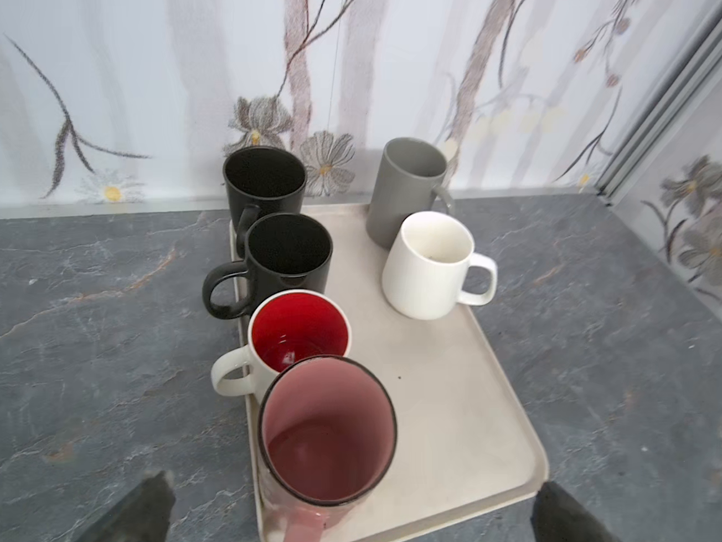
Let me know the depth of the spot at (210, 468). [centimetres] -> 30.1 centimetres
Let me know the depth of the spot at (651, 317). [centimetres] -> 53.4 centimetres
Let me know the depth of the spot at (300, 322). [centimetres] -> 33.6 centimetres
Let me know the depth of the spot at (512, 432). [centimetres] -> 37.3 centimetres
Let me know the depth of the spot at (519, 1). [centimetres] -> 49.4 centimetres
